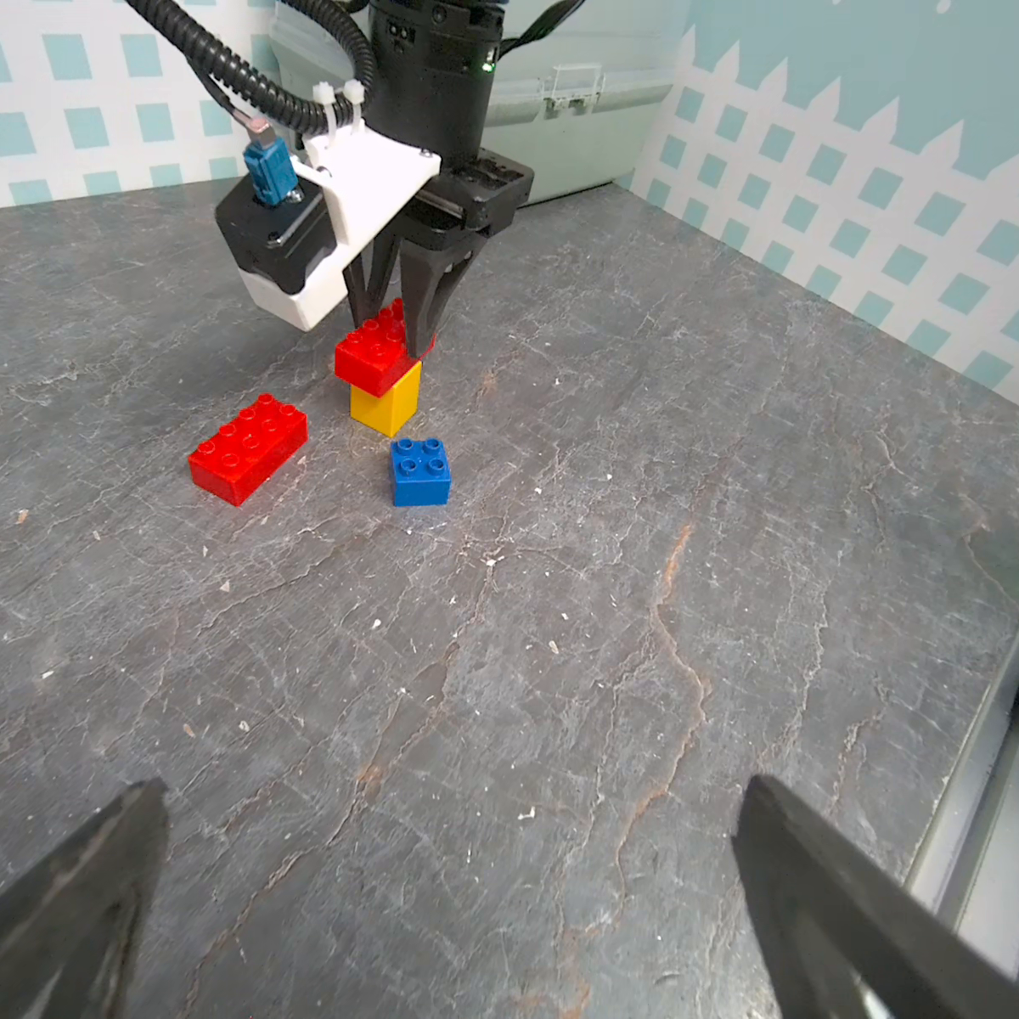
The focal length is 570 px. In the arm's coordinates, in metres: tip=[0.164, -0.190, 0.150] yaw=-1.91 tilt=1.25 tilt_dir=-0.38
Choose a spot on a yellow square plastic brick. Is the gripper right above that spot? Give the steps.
Yellow square plastic brick: at (385, 402)
Going straight down, the gripper lands at: (399, 960)
Gap right in the image ≈ -0.024 m
Gap up in the image ≈ 0.249 m
Image right, in the arm's axes = (cos(yaw), sin(yaw)) = (cos(-1.91), sin(-1.91)) = (-0.333, -0.943)
Image up, in the arm's axes = (-sin(yaw), cos(yaw)) = (0.943, -0.333)
Move = gap right × image right + gap up × image up = -0.024 × (-0.333, -0.943) + 0.249 × (0.943, -0.333) = (0.243, -0.060) m
Goal = tip + move = (0.164, -0.190) + (0.243, -0.060) = (0.407, -0.250) m
Length of the move = √(0.243² + (-0.060)²) = 0.250 m
Lined up (within 0.02 m)? 0.250 ≥ 0.02, so no
